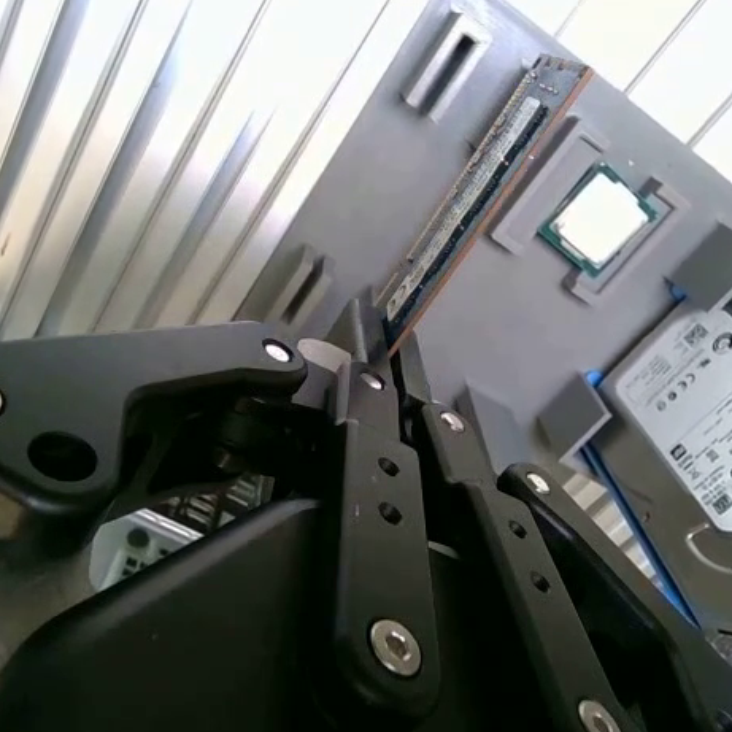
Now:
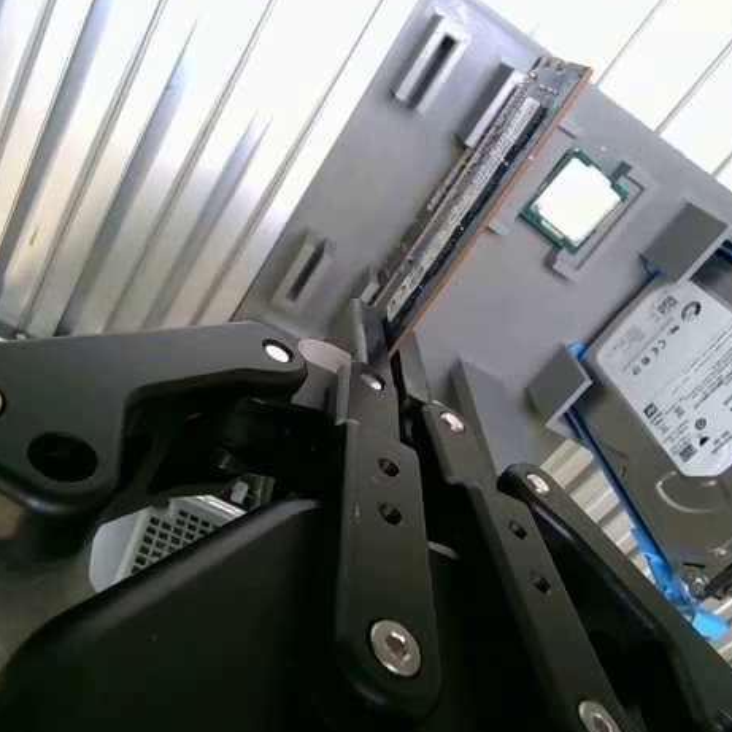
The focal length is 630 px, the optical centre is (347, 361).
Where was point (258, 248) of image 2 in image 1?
[250, 264]
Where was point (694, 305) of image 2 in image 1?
[727, 337]
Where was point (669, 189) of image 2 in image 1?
[700, 208]
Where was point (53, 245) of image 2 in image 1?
[26, 254]
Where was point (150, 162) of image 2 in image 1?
[133, 168]
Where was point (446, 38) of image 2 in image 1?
[464, 39]
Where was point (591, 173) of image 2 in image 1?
[617, 190]
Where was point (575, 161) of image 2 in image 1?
[601, 176]
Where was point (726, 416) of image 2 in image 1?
out of view
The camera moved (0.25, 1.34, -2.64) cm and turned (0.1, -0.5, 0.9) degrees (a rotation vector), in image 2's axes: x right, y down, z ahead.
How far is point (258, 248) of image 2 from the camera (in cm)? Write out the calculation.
Match in image 1: (250, 264)
Lens distortion: small
With the camera's turn undone = (250, 264) rotated by (-0.1, 0.5, -0.9) degrees = (254, 267)
Parallax in y = 267 - 248 = 19 px
Pixels from centre = 267 - 361 = -94 px
Depth = (focal length * move down - pixels from centre * move ahead) / parallax = (630 * 1.34 - (-94) * (-2.64)) / 19 = (844.2 - 248.16) / 19 = 596.04 / 19 = 31.4 cm
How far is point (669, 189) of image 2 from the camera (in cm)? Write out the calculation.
Match in image 1: (700, 208)
Lens distortion: small
With the camera's turn undone = (700, 208) rotated by (-0.1, 0.5, -0.9) degrees = (705, 203)
Parallax in x = 705 - 669 = 36 px
Pixels from centre = 705 - 347 = 358 px
Depth = (focal length * move right - pixels from centre * move ahead) / parallax = (630 * 0.25 - 358 * (-2.64)) / 36 = (157.5 - (-945.12)) / 36 = 1102.62 / 36 = 30.6 cm
